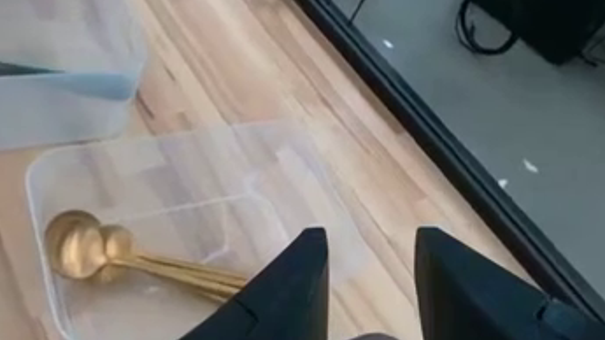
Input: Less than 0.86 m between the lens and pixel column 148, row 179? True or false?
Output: True.
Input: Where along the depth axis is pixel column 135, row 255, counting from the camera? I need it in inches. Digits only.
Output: 16.3
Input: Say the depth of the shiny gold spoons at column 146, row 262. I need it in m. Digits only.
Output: 0.412
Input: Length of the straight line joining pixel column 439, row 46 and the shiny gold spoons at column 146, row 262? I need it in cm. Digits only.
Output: 216.8
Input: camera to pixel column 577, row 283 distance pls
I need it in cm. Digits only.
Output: 52.8
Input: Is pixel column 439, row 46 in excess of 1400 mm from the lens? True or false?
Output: True.
